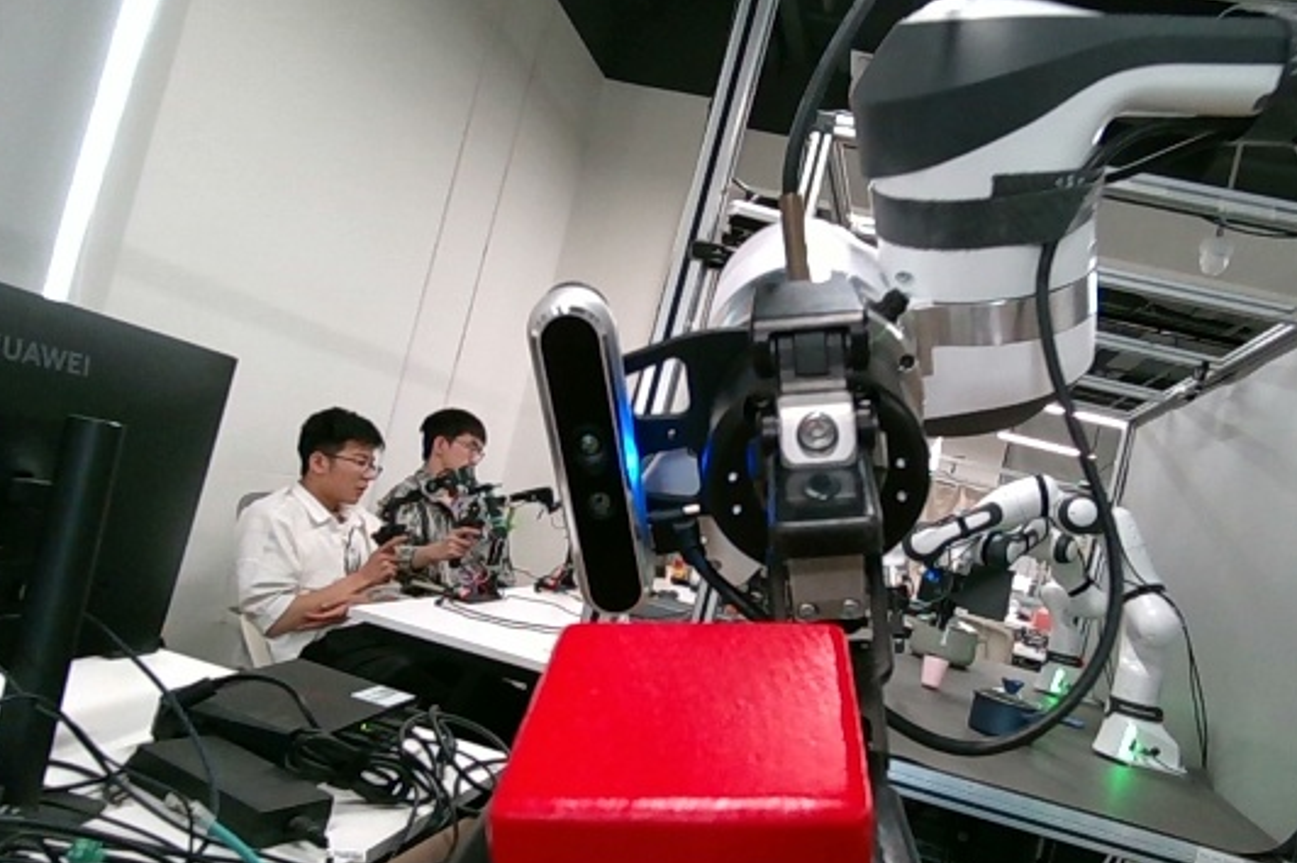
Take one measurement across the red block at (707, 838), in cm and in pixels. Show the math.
Physical size ≈ 5.0 cm
Opposite edges: (491, 838), (871, 838)
Size in pixels = 871 − 491 = 380 px
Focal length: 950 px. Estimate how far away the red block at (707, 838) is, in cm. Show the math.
Depth = focal length × physical size / size in pixels = 950 × 5.0 / 380 = 12.5 cm
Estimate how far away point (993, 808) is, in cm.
178.2
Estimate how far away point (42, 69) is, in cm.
230.7
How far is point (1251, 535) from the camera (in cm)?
265.8
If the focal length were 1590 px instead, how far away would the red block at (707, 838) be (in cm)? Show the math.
Depth = focal length × physical size / size in pixels = 1590 × 5.0 / 380 = 20.9 cm
